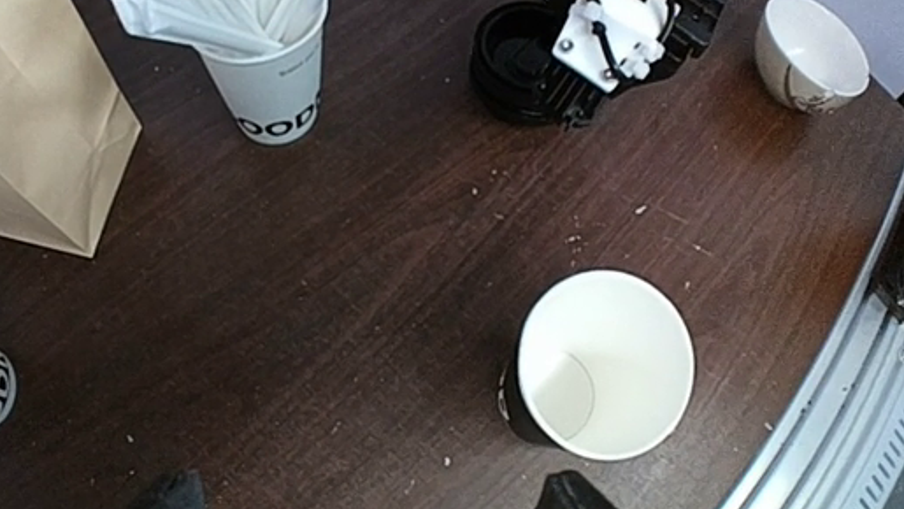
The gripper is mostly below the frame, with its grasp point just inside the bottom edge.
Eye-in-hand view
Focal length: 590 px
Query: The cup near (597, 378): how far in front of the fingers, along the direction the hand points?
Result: 19.6 cm.
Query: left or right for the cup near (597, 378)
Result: Right.
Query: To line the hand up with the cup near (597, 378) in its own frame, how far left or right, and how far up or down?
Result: 13.9 cm right, then 15.1 cm down.
